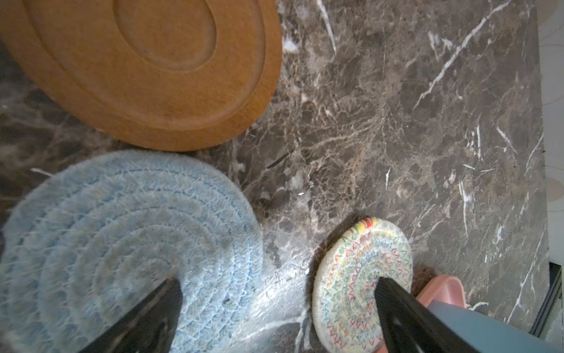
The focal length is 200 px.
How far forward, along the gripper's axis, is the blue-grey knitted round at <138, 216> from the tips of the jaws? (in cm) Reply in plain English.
Moving straight along its axis, the tool tip reaches the level of the blue-grey knitted round at <138, 216> after 1.2 cm.

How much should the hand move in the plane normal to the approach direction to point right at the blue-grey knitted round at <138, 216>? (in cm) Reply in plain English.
The alignment correction needed for the blue-grey knitted round at <138, 216> in the gripper frame is 6.3 cm to the left and 3.2 cm up.

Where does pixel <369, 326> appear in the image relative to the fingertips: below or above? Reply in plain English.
Pixel <369, 326> appears below the fingertips in the image.

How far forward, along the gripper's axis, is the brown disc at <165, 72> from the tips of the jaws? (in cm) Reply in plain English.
Moving straight along its axis, the tool tip reaches the level of the brown disc at <165, 72> after 4.0 cm.

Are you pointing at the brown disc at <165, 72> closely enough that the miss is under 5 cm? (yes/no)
no

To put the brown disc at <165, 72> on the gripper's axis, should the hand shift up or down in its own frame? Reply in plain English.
For pointing at the brown disc at <165, 72>, the required vertical shift in the end effector's frame is up.

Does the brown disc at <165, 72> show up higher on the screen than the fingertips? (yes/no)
Yes.

